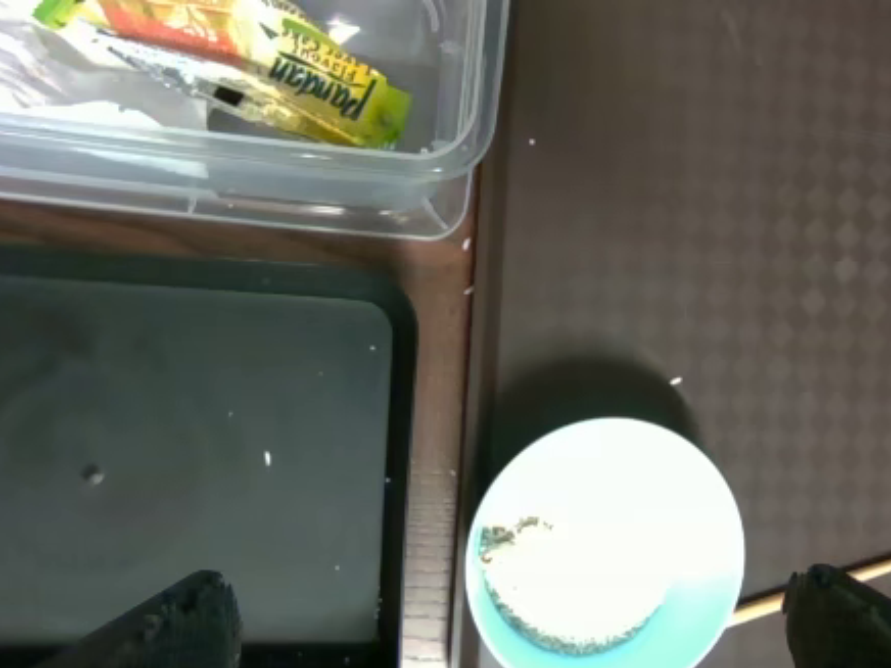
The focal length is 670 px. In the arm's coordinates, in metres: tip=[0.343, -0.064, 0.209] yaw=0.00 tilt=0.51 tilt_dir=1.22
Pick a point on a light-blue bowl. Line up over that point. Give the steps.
Light-blue bowl: pixel (605, 462)
Spot straight below the gripper: (417, 447)
Offset right in the picture: about 0.085 m
Offset up in the picture: about -0.006 m
Picture right, in the arm's axes = (cos(yaw), sin(yaw)) = (cos(0.00), sin(0.00)) = (1.000, 0.000)
Picture up, in the arm's axes = (-sin(yaw), cos(yaw)) = (0.000, 1.000)
Move = offset right * picture right + offset up * picture up = 0.085 * (1.000, 0.000) + (-0.006) * (0.000, 1.000) = (0.085, -0.006) m
Goal = tip + move = (0.343, -0.064) + (0.085, -0.006) = (0.428, -0.070) m
Length of the move = sqrt(0.085^2 + (-0.006)^2) = 0.085 m
Already lined up (within 0.02 m)? 0.085 >= 0.02, so no
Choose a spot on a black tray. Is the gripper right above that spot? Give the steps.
Black tray: pixel (319, 664)
Spot straight below the gripper: (417, 447)
Offset right in the picture: about -0.042 m
Offset up in the picture: about -0.098 m
Picture right, in the arm's axes = (cos(yaw), sin(yaw)) = (cos(0.00), sin(0.00)) = (1.000, 0.000)
Picture up, in the arm's axes = (-sin(yaw), cos(yaw)) = (0.000, 1.000)
Move = offset right * picture right + offset up * picture up = -0.042 * (1.000, 0.000) + (-0.098) * (0.000, 1.000) = (-0.042, -0.098) m
Goal = tip + move = (0.343, -0.064) + (-0.042, -0.098) = (0.301, -0.162) m
Length of the move = sqrt((-0.042)^2 + (-0.098)^2) = 0.107 m
Lined up (within 0.02 m)? 0.107 >= 0.02, so no
